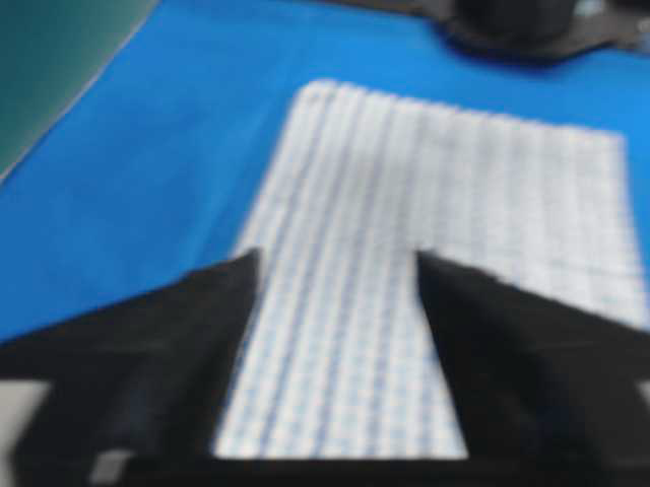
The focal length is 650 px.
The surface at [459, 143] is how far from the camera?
52.8 cm.
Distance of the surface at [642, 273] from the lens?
43.5 cm.
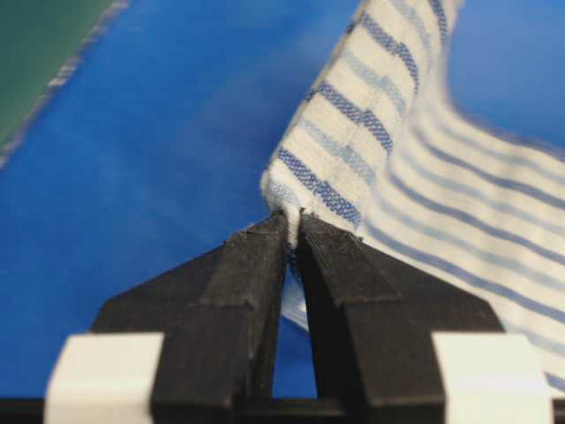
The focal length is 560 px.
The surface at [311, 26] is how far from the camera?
31.4 cm.
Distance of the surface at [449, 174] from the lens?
25.4 cm.
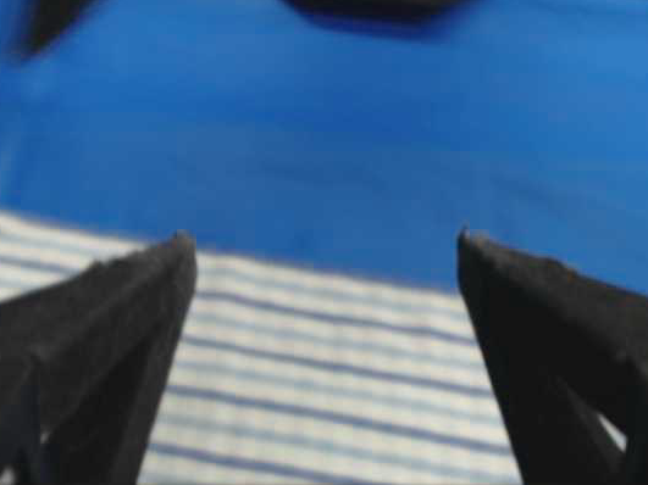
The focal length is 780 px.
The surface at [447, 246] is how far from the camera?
41.5 cm.
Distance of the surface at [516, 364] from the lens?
13.2 cm.
